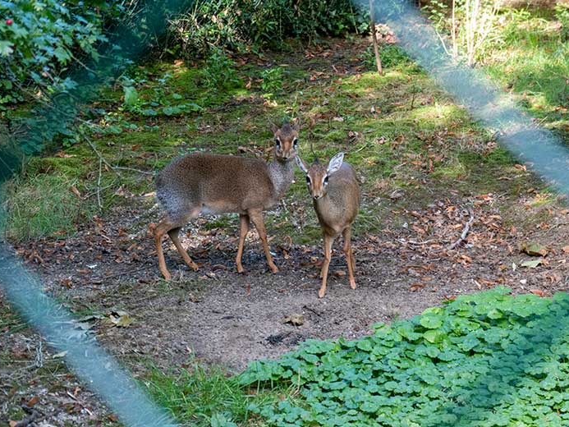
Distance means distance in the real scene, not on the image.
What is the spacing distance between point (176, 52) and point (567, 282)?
5.64 metres

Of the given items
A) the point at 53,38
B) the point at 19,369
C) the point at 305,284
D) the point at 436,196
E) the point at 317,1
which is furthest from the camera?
the point at 317,1

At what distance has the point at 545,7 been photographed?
1065 cm

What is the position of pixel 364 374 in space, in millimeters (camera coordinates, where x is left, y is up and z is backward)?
(-404, -806, -4183)

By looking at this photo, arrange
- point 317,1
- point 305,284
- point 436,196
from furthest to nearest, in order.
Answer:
point 317,1 > point 436,196 > point 305,284

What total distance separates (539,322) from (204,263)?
245cm

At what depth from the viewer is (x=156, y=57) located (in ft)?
31.0

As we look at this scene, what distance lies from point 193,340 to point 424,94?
4712mm

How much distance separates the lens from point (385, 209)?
6.64 m

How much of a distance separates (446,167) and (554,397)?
3.54 metres

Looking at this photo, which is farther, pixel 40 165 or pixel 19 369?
pixel 40 165

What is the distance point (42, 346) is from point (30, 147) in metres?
2.19

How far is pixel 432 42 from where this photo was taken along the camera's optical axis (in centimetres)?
925

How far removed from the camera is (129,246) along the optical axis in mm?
6136

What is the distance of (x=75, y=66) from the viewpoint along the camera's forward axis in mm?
7163

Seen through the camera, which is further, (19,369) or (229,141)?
(229,141)

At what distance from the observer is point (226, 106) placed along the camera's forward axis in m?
8.48

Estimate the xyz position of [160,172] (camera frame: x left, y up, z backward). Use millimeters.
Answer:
(847, 283, -5706)

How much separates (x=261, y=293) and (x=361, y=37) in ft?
19.0

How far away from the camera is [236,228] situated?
655 centimetres

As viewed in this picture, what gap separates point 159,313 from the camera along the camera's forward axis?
4892 mm

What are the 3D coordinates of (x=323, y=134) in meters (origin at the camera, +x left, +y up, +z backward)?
(-0.37, 0.74, -7.80)
